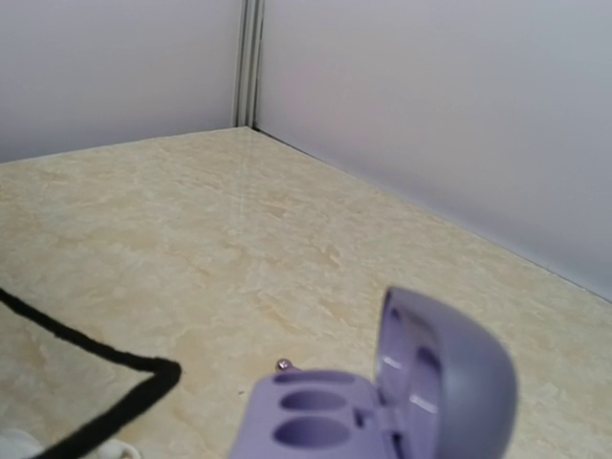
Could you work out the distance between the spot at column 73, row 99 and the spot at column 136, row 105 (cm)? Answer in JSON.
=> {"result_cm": 11.8}
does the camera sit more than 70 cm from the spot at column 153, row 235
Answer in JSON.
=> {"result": false}
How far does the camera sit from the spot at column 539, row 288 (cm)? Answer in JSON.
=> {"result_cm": 51.3}
